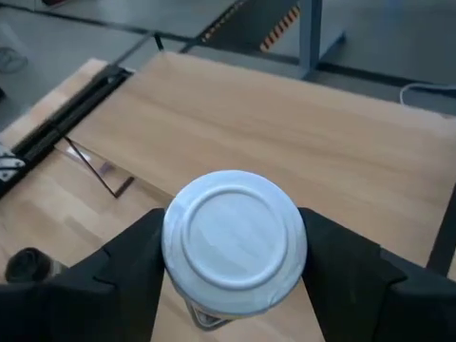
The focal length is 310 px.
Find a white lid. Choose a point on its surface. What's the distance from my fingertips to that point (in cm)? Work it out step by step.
Where the fingertips would meet: pixel (234, 221), depth ~ 10.9 cm
White lid: pixel (235, 241), depth ~ 9.1 cm
Ahead = object depth - fingertip depth = 9.1 - 10.9 = -1.8 cm
Right of the fingertips ~ -0.2 cm
Down from the fingertips ~ 0.3 cm
Straight-line distance = sqrt(ahead**2 + right**2 + down**2) = sqrt((-1.8)**2 + (-0.2)**2 + 0.3**2) = 1.8 cm
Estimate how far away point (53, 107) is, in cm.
71.9
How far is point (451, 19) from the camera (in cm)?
174.7
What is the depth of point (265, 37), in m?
2.082
